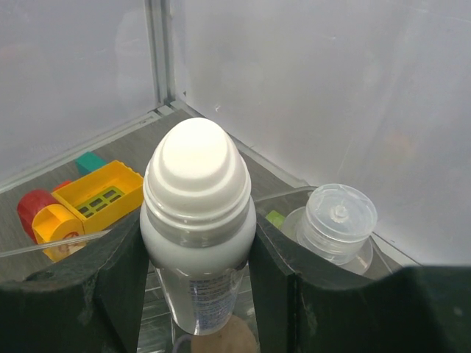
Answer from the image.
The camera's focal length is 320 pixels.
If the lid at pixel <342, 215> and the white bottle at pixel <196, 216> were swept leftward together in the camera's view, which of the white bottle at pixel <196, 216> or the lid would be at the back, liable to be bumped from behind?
the lid
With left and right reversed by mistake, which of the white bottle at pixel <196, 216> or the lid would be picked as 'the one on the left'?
the lid
